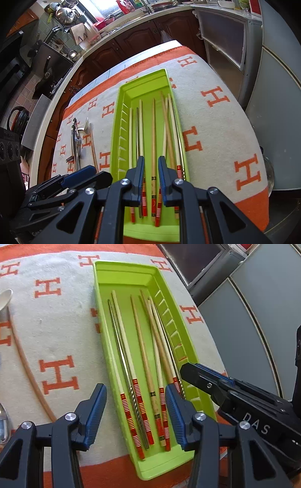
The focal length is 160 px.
Relative to the camera, the green tray at pixel [125, 272] sits at a depth of twenty-two centimetres.
The spot at pixel [133, 250] is at a depth of thirty centimetres.
Seen from the camera, the spot at pixel [105, 415] lies at a depth of eighteen centimetres.
From the lens, the spot at pixel [227, 365] is about sixty-two centimetres away.
